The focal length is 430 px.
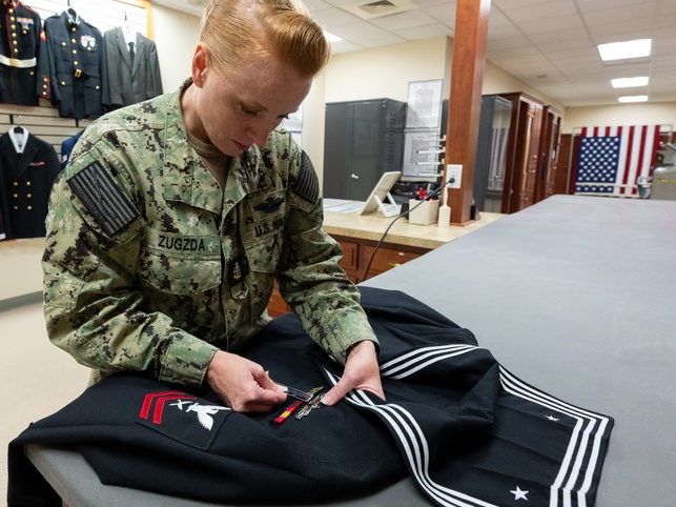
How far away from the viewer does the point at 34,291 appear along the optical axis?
11.5ft

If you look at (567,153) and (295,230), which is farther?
(567,153)

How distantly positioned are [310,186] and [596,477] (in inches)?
27.7

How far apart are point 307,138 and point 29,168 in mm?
4180

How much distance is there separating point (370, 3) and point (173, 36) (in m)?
2.12

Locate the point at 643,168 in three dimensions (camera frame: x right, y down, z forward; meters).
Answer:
(7.78, -2.28, 12.76)

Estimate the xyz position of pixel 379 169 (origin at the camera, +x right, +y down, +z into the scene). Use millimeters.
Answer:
(434, -1014, 5271)

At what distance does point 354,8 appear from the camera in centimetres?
464

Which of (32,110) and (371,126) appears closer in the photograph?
(32,110)

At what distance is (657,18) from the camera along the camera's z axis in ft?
17.4

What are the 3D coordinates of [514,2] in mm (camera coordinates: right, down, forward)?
(1717, -2541, 4599)

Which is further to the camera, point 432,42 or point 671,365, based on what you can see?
point 432,42

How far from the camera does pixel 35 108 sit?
10.9 ft

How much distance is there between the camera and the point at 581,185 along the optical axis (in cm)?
1376

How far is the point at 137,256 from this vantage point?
0.74 meters

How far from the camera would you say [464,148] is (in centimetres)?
254

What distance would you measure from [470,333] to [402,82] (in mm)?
5852

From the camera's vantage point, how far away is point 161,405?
0.54 m

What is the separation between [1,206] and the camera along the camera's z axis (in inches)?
121

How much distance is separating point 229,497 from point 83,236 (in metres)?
0.46

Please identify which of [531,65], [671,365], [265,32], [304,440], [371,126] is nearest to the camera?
[304,440]

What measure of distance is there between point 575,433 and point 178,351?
1.90 ft

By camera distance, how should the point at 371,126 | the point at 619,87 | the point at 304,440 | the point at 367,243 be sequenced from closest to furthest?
1. the point at 304,440
2. the point at 367,243
3. the point at 371,126
4. the point at 619,87
